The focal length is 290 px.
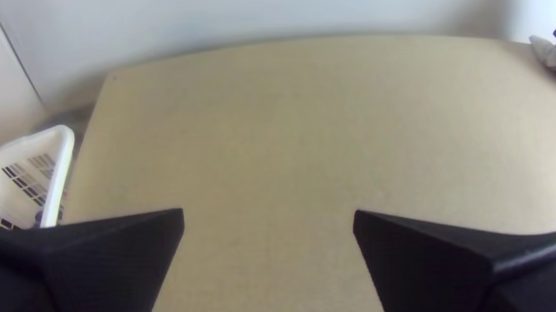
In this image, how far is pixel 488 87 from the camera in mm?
425

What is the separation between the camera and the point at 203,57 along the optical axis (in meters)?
0.504

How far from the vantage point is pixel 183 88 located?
45.6cm

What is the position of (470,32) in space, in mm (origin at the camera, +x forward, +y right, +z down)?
(643, 565, -350)

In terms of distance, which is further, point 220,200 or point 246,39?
point 246,39

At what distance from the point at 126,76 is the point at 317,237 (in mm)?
463

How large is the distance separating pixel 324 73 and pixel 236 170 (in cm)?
22.3

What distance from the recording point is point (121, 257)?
2.52 inches

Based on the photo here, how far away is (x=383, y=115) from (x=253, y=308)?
0.307 m

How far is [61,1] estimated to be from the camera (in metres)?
0.437

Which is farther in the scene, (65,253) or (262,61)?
(262,61)

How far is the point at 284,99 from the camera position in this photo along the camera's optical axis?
42.5cm

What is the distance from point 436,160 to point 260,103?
0.870 feet

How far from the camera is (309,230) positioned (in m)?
0.308

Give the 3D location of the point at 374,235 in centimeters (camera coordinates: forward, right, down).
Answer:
(9.2, 3.3, 2.7)

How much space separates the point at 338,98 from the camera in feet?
1.375

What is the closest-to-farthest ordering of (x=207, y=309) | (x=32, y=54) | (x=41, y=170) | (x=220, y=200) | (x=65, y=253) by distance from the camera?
(x=65, y=253)
(x=207, y=309)
(x=220, y=200)
(x=41, y=170)
(x=32, y=54)

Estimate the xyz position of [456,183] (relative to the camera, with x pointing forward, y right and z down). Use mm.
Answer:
(325, 234, 38)

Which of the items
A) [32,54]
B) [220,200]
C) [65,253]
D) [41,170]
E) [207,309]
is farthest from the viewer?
[32,54]

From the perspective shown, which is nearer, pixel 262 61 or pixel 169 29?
pixel 262 61

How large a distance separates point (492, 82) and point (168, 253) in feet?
1.952

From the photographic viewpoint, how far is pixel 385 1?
1.851 feet

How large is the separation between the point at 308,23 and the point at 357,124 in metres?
0.334
